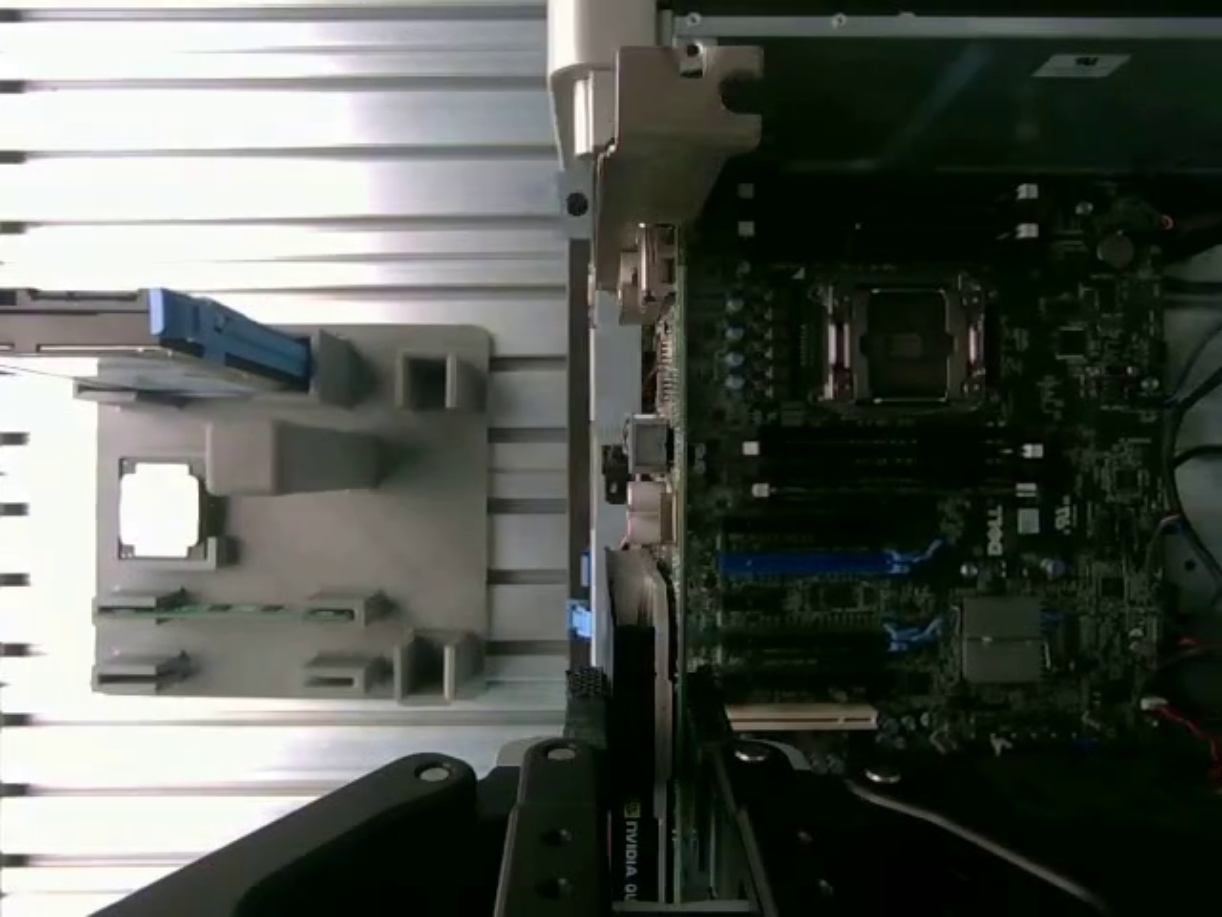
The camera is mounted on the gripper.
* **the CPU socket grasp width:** 8.5cm
